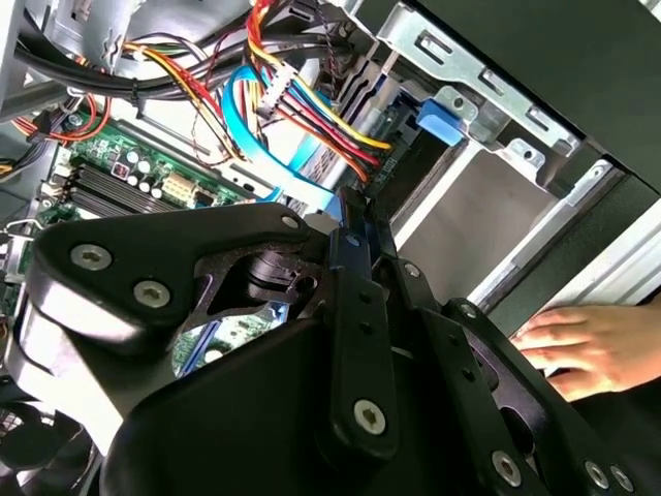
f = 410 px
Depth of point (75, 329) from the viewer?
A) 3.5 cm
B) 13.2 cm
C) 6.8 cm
C)
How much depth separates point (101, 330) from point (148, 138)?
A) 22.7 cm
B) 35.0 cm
A)
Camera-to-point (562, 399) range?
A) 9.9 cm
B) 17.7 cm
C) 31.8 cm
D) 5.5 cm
A)
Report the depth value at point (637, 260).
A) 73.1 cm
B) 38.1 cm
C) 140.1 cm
B)
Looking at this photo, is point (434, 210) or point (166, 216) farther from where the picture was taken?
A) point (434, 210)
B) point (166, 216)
A)
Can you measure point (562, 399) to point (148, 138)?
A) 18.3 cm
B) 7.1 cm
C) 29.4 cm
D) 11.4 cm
C)
